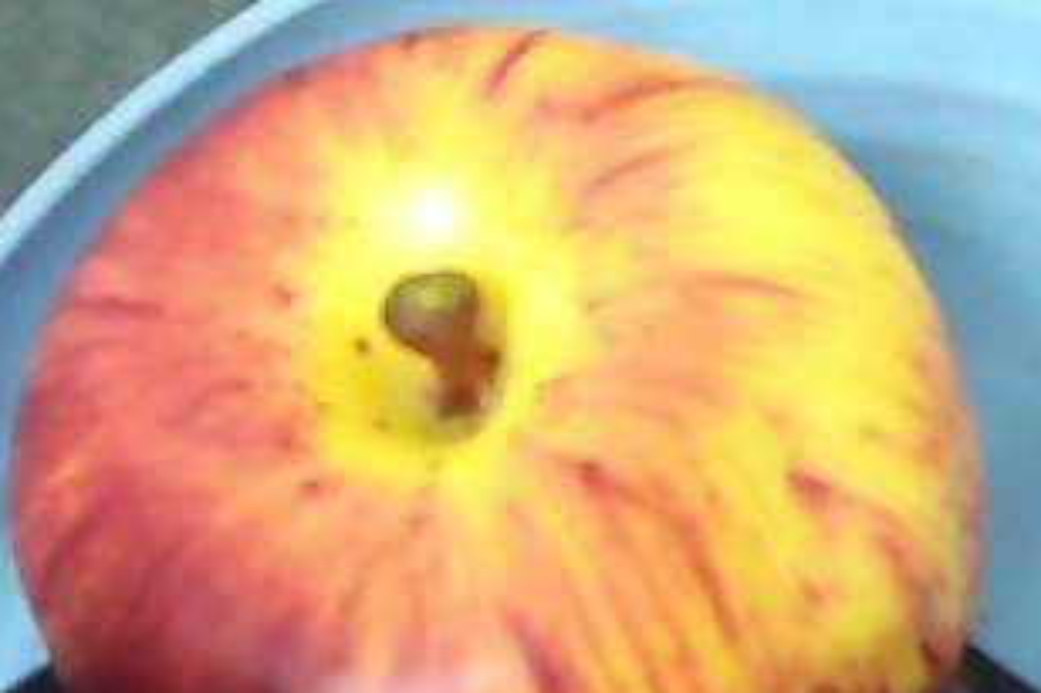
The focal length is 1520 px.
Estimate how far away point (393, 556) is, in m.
0.094
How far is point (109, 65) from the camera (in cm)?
18.4
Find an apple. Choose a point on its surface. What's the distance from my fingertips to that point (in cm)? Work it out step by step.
Where the fingertips would meet: pixel (533, 667), depth ≈ 13.4 cm
Apple: pixel (495, 461), depth ≈ 9.6 cm
Ahead = object depth − fingertip depth = 9.6 − 13.4 = -3.8 cm
Right of the fingertips ≈ -0.2 cm
Down from the fingertips ≈ -2.0 cm
Distance = √(ahead² + right² + down²) = √((-3.8)² + (-0.2)² + (-2.0)²) = 4.3 cm
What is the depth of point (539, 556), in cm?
9.3
